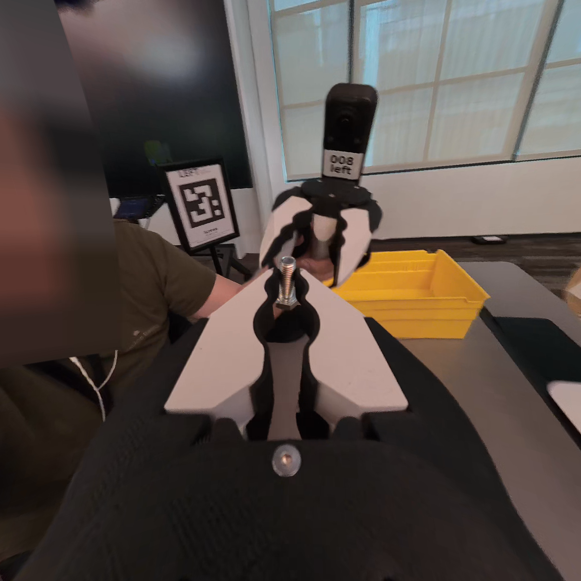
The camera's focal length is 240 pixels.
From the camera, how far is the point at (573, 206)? 2.388 m
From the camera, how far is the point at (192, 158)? 1.435 m
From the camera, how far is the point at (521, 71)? 2.059 m
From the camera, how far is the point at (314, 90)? 2.402 m
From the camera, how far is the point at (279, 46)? 2.297 m
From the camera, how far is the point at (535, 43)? 1.966 m
